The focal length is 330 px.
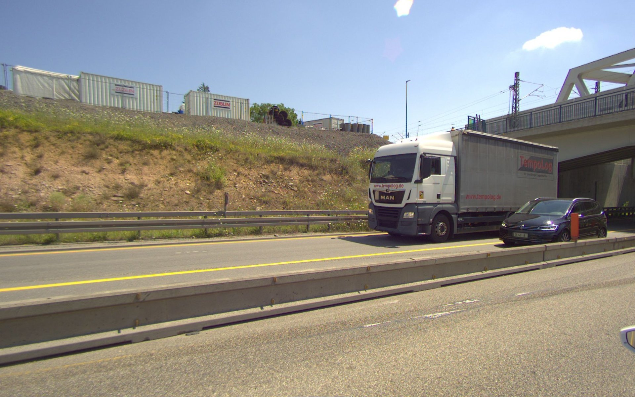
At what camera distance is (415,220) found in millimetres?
10987

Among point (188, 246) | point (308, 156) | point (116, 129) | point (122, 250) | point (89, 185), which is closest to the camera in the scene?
point (122, 250)

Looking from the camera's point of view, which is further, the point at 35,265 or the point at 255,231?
the point at 255,231

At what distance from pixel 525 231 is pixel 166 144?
16.8 meters

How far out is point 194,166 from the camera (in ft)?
55.8

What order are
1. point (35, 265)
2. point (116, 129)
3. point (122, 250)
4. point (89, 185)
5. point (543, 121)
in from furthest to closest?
point (543, 121) → point (116, 129) → point (89, 185) → point (122, 250) → point (35, 265)

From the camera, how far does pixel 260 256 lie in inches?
313

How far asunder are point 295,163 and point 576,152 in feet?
67.6

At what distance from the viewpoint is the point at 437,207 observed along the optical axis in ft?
36.8

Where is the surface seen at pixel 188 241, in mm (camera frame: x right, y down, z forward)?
(-4051, 1182, 10004)

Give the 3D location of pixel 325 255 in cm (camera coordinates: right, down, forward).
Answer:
(14, 130, 812)

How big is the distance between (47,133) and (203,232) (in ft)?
33.9

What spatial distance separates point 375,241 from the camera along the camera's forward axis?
10.8 metres

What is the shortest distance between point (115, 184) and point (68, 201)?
2.05 meters

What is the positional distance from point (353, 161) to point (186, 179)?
37.3ft

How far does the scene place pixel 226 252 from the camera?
8.28 m

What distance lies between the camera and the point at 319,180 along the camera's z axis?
20273 millimetres

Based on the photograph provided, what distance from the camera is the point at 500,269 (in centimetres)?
663

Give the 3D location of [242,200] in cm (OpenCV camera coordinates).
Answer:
(-383, 1, 1611)

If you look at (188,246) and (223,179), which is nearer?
(188,246)

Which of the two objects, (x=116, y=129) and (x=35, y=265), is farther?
(x=116, y=129)

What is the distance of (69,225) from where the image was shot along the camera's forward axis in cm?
899

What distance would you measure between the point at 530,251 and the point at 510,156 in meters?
7.38
